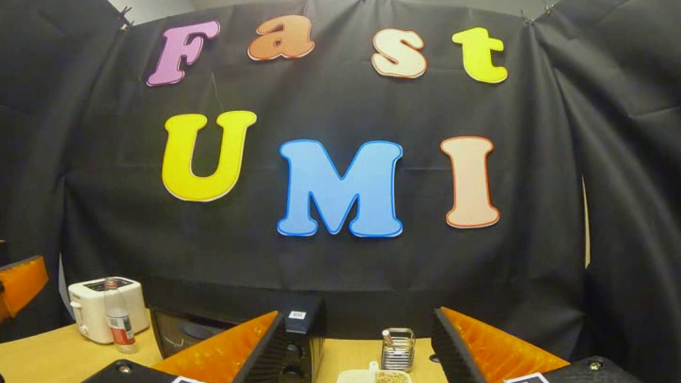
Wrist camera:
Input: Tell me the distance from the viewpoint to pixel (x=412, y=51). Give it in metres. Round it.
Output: 0.88 metres.
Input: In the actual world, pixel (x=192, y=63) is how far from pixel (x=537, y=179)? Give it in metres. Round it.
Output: 1.24 metres.
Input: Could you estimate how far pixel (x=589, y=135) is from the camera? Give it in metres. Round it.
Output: 0.69 metres.
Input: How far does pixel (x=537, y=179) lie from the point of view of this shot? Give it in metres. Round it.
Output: 0.76 metres.
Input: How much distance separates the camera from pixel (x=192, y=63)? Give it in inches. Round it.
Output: 36 inches.
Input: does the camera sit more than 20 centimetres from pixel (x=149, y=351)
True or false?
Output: True.
